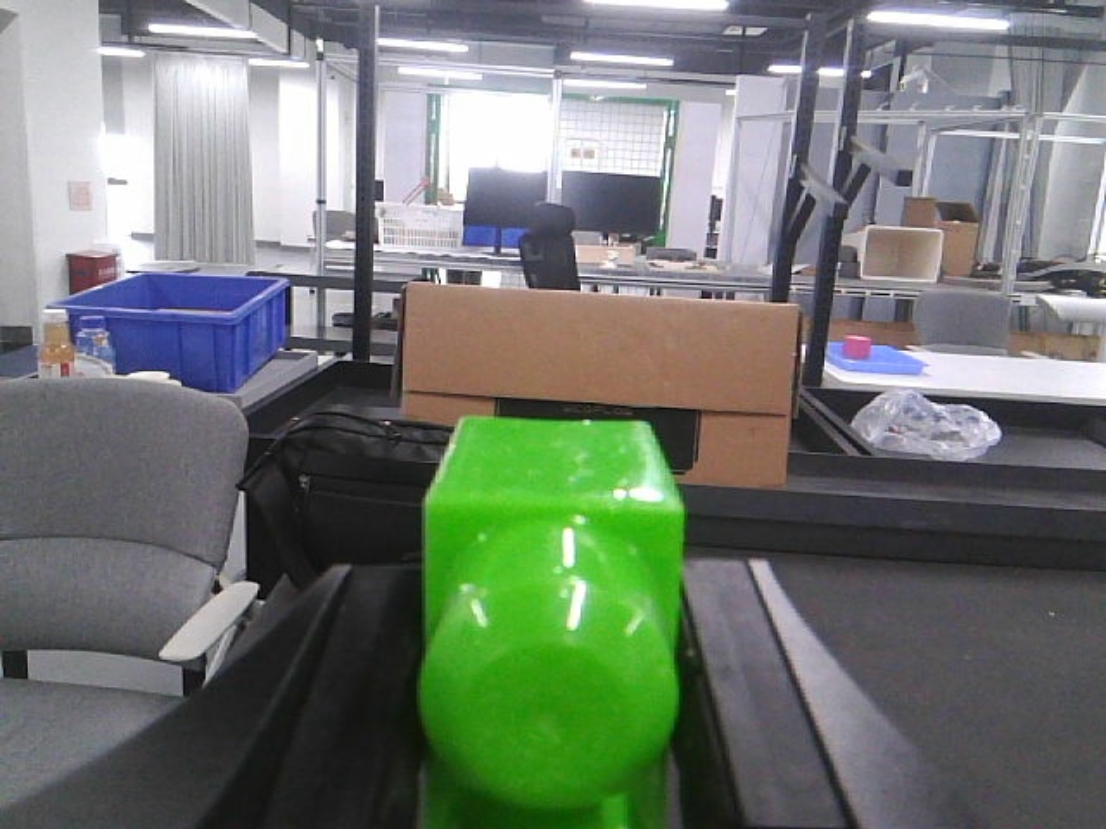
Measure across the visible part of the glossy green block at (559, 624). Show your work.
Real size ~ 2.7 cm
Edges: (424, 621), (680, 628)
Size in the image = sqrt((680 - 424)**2 + (628 - 621)**2) = 256 px
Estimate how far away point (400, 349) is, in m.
1.031
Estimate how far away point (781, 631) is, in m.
0.090
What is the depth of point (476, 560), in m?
0.089
